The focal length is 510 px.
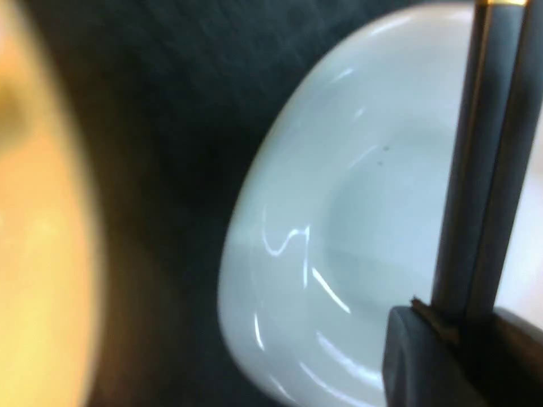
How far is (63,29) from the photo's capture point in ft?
0.508

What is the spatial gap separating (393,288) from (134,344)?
9.4 centimetres

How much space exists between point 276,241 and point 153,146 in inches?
2.05

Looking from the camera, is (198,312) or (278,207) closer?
(278,207)

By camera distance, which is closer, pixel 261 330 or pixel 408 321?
pixel 408 321

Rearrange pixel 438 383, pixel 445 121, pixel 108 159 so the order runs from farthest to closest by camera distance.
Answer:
pixel 108 159 > pixel 445 121 > pixel 438 383

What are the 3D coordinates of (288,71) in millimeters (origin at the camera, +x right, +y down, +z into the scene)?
(5, -40, 155)

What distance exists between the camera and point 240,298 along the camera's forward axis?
0.147 m

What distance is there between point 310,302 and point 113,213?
7.1cm

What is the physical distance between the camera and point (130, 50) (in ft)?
0.511

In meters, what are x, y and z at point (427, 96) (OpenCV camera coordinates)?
(0.042, -0.029, 0.140)

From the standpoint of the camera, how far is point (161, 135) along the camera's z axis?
163mm

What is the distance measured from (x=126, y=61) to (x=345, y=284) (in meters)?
0.096

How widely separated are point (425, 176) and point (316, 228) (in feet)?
0.115

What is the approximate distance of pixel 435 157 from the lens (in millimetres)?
147

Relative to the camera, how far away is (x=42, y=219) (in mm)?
167

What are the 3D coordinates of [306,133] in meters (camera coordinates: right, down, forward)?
(0.010, -0.019, 0.143)

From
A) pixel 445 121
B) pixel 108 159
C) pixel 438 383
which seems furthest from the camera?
pixel 108 159

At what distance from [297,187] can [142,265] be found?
6.5 centimetres

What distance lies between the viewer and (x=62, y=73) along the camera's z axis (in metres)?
0.157

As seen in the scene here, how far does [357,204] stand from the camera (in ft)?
0.500

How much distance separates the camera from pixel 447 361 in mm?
89

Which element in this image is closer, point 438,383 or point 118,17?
point 438,383
